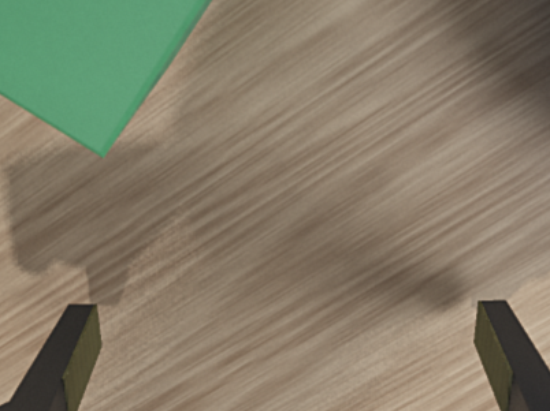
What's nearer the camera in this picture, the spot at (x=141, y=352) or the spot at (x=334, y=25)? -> Pretty sure it's the spot at (x=334, y=25).
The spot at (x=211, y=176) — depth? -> It's about 15.3 cm away.
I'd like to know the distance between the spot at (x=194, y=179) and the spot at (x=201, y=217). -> That's roughly 0.9 cm.
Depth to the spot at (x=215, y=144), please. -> I'd say 15.0 cm.
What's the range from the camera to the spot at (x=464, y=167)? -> Around 15.0 cm.
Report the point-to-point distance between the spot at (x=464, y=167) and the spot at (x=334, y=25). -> About 3.9 cm apart.
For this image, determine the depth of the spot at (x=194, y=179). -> I'd say 15.3 cm.
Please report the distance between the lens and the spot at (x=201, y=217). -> Looks like 15.6 cm.
